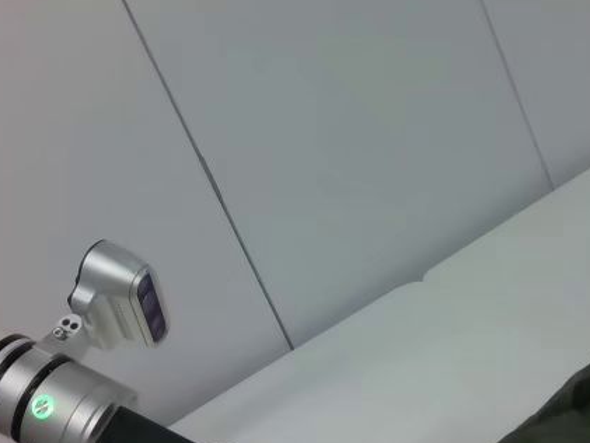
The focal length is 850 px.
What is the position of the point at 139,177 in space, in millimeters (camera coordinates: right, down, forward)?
(-161, -46, 886)

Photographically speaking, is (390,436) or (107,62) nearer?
(390,436)

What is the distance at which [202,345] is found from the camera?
931 mm

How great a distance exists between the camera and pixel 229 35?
0.901m

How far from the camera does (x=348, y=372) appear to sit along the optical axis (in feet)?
2.655

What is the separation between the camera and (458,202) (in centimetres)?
102.3

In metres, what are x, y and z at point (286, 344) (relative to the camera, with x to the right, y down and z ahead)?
(-0.009, 0.139, 0.963)

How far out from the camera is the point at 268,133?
93.0 centimetres

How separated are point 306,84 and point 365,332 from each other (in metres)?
0.280

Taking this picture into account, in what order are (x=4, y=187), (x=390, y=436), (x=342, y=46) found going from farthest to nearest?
(x=342, y=46), (x=4, y=187), (x=390, y=436)

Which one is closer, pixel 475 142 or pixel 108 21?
pixel 108 21

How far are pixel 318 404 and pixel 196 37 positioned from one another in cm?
39.7

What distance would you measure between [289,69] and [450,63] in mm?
202

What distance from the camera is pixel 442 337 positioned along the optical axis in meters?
0.781

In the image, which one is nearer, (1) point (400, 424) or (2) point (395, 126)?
(1) point (400, 424)

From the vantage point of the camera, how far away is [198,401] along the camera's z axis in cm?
93.0

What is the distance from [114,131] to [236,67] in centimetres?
14.5

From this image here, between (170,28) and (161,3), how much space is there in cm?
2.6

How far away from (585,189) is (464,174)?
5.50 inches

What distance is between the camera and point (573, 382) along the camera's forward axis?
22.37 inches

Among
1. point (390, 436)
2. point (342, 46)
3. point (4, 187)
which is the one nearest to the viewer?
point (390, 436)

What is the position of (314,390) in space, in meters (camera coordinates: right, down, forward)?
(0.019, 0.160, 0.804)

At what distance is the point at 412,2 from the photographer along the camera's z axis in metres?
0.970
